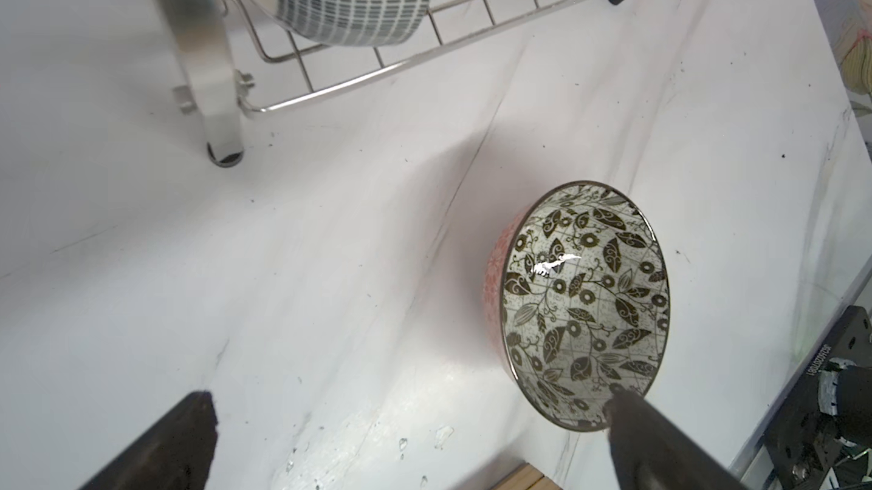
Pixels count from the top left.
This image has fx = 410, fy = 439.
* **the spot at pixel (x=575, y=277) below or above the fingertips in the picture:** above
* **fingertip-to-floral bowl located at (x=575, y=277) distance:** 20.2 cm
